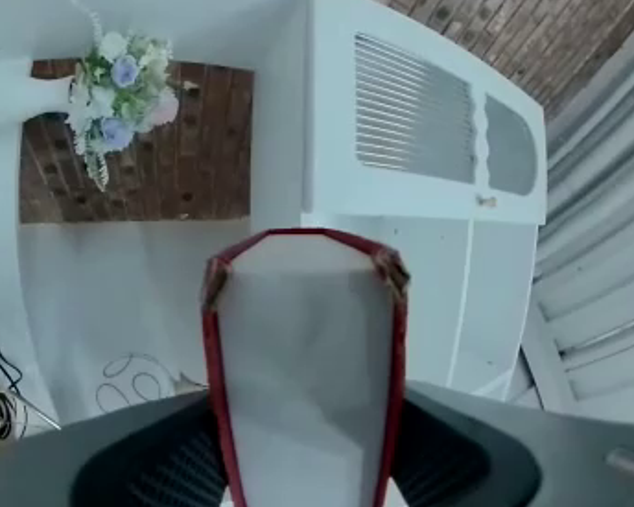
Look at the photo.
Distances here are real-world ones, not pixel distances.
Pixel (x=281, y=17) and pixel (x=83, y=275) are 928 mm apart.
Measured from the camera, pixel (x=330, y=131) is 294 mm away.
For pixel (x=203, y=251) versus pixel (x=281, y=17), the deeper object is pixel (x=203, y=251).
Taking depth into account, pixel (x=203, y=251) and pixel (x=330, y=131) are 797 mm apart.
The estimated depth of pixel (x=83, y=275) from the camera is 741 mm.
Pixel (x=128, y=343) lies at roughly 710 mm from the camera.
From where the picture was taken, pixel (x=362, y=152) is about 319 mm away.
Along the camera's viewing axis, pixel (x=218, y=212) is 1003 mm out.
